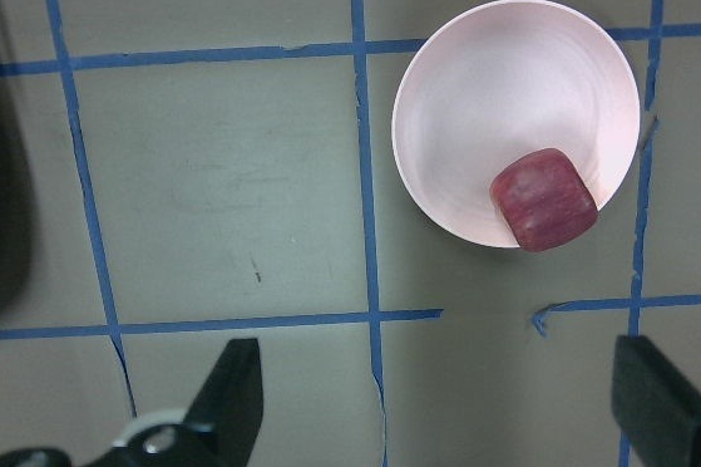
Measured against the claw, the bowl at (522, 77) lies right.
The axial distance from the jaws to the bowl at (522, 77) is 13.4 in.
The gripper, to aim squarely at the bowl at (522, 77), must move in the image up.
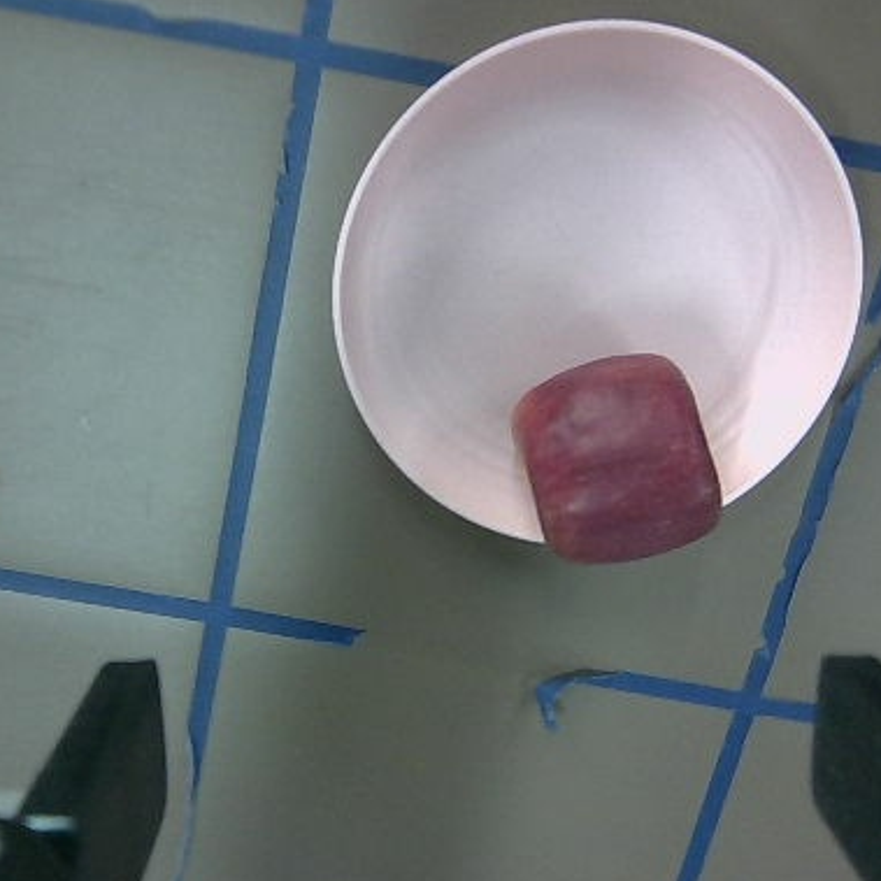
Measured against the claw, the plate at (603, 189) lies right.
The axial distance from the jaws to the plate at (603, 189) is 11.0 in.
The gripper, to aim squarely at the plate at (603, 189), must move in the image up.
